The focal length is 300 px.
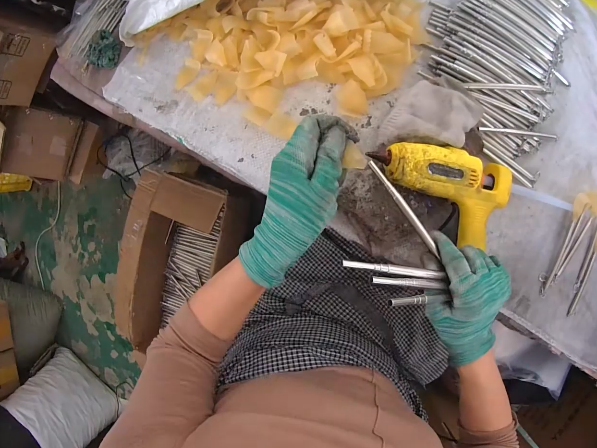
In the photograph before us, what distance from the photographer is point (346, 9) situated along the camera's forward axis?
280 millimetres

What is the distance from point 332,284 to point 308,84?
27.3 cm

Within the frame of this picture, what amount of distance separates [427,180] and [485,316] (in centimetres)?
14.0

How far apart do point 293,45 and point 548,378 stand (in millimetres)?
798

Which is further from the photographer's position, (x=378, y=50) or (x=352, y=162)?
(x=378, y=50)

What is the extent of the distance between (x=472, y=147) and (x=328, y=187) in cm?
19.5

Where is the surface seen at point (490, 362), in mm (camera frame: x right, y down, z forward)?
(209, 151, 251)

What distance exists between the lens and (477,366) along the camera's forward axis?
0.249 meters

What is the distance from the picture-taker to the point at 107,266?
3.287 feet

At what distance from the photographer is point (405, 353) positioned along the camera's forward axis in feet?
1.335

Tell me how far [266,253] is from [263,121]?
173 mm

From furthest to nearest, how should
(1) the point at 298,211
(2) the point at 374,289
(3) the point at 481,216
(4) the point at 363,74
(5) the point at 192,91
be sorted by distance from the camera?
(2) the point at 374,289 > (5) the point at 192,91 > (4) the point at 363,74 > (3) the point at 481,216 > (1) the point at 298,211

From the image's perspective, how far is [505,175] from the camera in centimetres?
27.5

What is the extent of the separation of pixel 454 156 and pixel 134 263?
690 mm

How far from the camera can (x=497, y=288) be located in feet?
0.725

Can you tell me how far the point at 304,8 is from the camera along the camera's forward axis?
0.958ft

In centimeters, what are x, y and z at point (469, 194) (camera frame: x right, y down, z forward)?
(17.6, -3.4, 27.1)

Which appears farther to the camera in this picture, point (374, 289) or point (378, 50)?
point (374, 289)

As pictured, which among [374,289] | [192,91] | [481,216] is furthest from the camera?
[374,289]

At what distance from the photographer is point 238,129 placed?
346 mm

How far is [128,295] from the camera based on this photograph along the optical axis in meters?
0.648

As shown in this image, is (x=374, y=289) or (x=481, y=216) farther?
(x=374, y=289)

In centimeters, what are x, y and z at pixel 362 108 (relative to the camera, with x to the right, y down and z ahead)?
(7.2, -13.8, 32.7)
